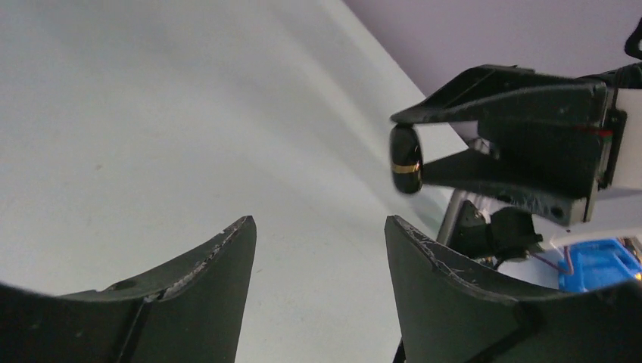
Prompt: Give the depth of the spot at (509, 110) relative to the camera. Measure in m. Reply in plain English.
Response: Relative to the camera, the spot at (509, 110) sits at a depth of 0.203 m.

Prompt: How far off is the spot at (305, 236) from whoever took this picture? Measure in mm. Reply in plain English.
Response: The z-distance from the camera to the spot at (305, 236) is 457 mm.

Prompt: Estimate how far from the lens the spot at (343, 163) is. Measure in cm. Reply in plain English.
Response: From the viewpoint of this photo, the spot at (343, 163) is 54.2 cm away.

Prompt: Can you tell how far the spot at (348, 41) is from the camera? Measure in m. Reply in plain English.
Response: From the lens, the spot at (348, 41) is about 0.657 m away.

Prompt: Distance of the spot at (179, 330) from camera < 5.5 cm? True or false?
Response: False.

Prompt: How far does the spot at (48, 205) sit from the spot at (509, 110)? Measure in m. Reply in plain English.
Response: A string stretched from the spot at (509, 110) to the spot at (48, 205) would measure 0.403 m.

